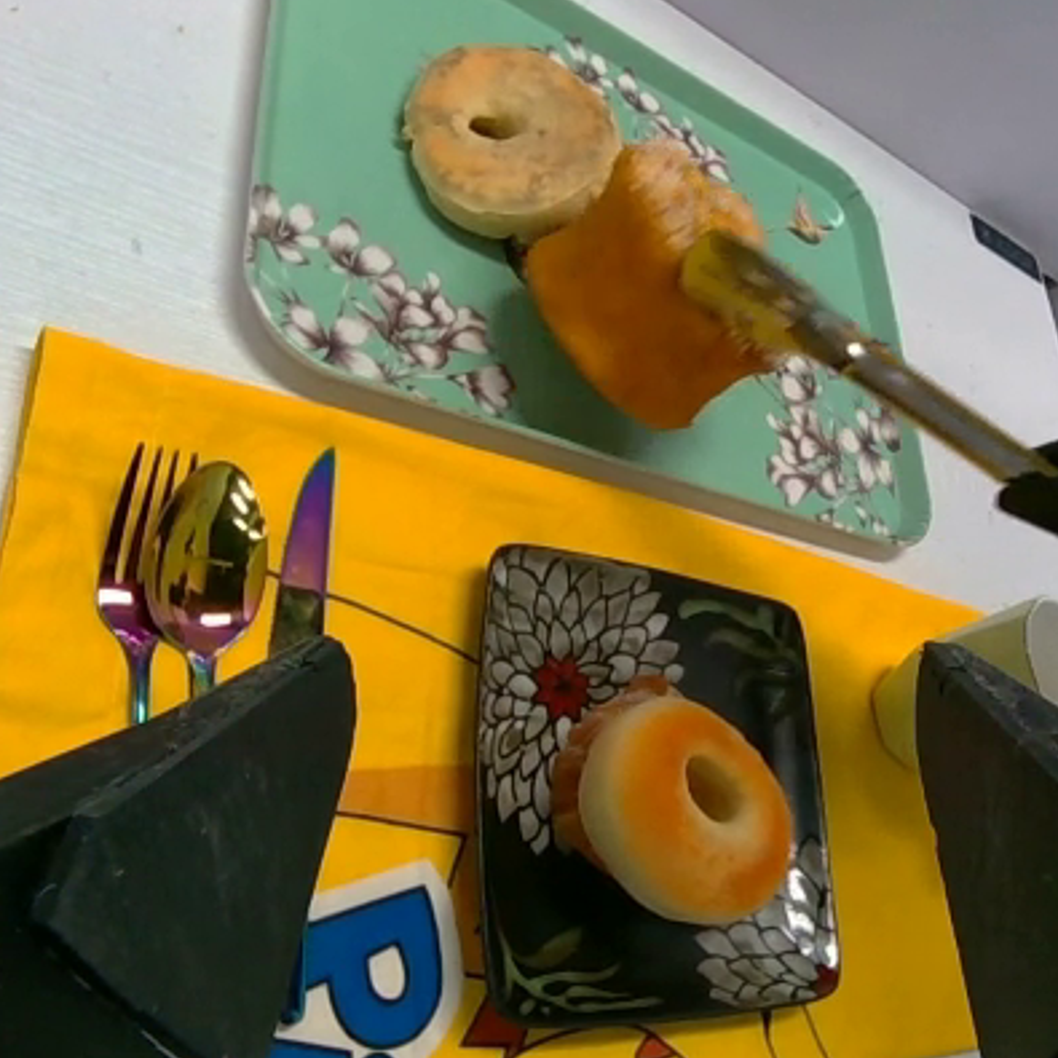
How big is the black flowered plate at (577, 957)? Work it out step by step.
True size ≈ 19.4 cm
Opposite edges: (649, 570), (662, 1019)
Size in pixels = sqrt((662 - 649)^2 + (1019 - 570)^2) = 449 px
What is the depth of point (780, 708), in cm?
53.0
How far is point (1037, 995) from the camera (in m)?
0.099
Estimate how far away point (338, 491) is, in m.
0.428
